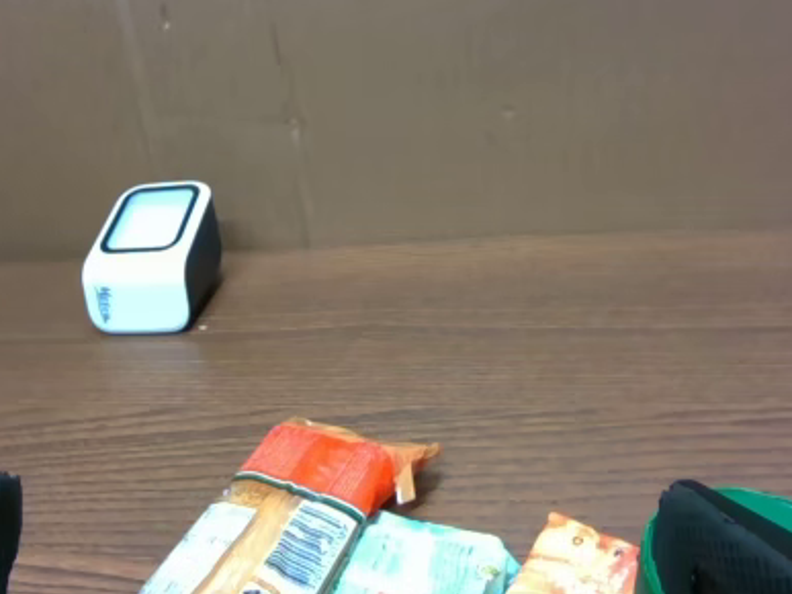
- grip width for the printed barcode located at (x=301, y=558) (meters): 0.025
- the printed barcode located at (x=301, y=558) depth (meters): 0.277
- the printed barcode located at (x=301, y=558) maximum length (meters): 0.036
